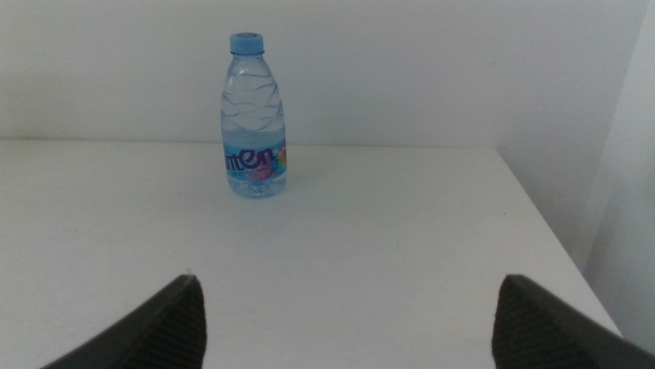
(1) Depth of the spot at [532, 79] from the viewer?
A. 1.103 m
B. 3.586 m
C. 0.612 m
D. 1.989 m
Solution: C. 0.612 m
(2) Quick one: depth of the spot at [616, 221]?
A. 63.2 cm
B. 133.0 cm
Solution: A. 63.2 cm
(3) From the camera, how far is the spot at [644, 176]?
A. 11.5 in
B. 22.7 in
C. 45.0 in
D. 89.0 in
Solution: B. 22.7 in
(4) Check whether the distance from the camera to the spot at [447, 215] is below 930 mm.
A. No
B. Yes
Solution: B. Yes
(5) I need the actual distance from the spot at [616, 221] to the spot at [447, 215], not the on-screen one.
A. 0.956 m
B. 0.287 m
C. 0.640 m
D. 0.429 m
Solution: B. 0.287 m
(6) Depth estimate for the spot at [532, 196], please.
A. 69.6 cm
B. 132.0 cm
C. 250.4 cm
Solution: A. 69.6 cm
